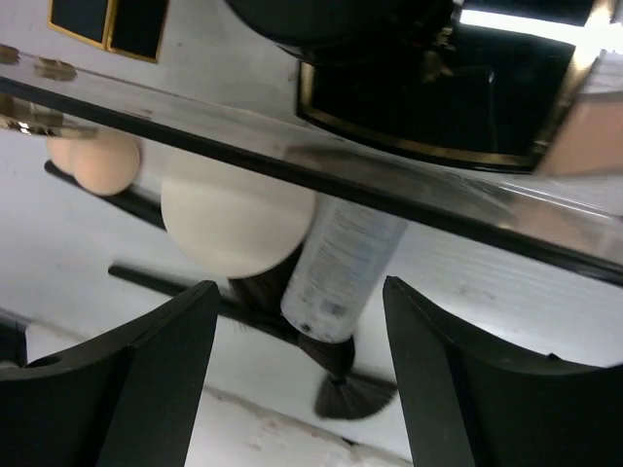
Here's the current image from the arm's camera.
Which side of the fingers is the peach sponge at (97, 161) on, and how far over in cm? Reply in plain English.
11.4 cm left or so.
How much left-right adjustment before the fingers are lined up with the black brushes at (346, 394) in cm? Reply in plain English.
It comes to 2.5 cm right.
How far sideways must you move the gripper to be aligned with the bottle at (343, 261) in cm? Reply in plain English.
1.9 cm right, roughly.
Gripper needs to go left or right to reach the round cream puff at (229, 219)? Reply in plain English.
Looks like left.
Would moving the gripper 14 cm in its pointing direction leave it still before the round cream puff at (229, 219)? True or false?
False.
